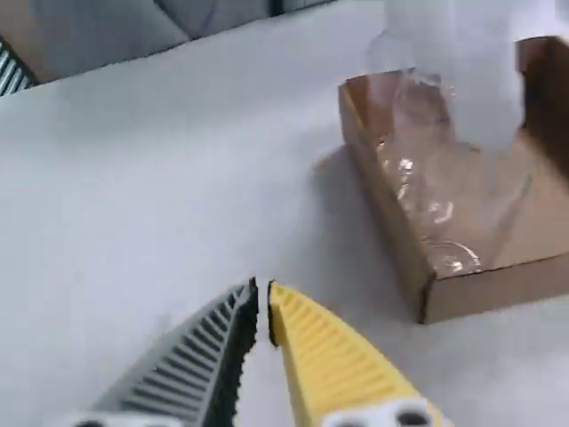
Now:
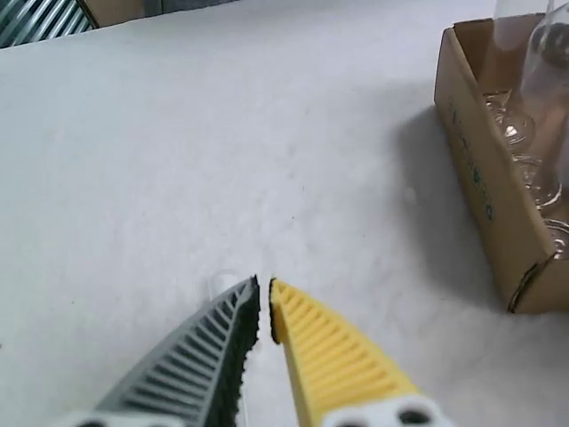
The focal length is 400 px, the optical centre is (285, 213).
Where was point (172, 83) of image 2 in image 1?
[113, 141]
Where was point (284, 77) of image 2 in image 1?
[216, 128]
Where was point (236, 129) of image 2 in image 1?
[174, 179]
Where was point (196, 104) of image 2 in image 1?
[136, 159]
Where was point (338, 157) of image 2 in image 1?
[266, 197]
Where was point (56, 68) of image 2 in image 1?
[0, 137]
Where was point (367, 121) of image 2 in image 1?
[290, 161]
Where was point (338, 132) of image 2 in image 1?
[265, 173]
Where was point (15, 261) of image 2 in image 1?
out of view
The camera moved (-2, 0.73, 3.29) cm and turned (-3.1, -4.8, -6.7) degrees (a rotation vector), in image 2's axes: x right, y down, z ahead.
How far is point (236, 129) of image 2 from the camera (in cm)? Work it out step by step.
Same point in image 1: (174, 179)
Lens distortion: small
Without the rotation = (174, 179) rotated by (3.1, 4.8, 6.7) degrees = (215, 147)
Parallax in x = 215 − 236 = -21 px
Pixels from centre = 215 − 285 = -70 px
Depth = (focal length × move right − pixels from centre × move ahead) ÷ parallax = (400 × (-2) − (-70) × 3.29) ÷ (-21) = (-800 − (-230.3)) ÷ (-21) = -569.7 ÷ (-21) = 27.1 cm
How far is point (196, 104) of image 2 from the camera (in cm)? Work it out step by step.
Same point in image 1: (136, 159)
Lens distortion: small
Without the rotation = (136, 159) rotated by (3.1, 4.8, 6.7) degrees = (180, 124)
Parallax in y = 124 − 104 = 20 px
Pixels from centre = 124 − 213 = -89 px
Depth = (focal length × move down − pixels from centre × move ahead) ÷ parallax = (400 × 0.73 − (-89) × 3.29) ÷ 20 = (292 − (-292.81)) ÷ 20 = 584.81 ÷ 20 = 29.2 cm
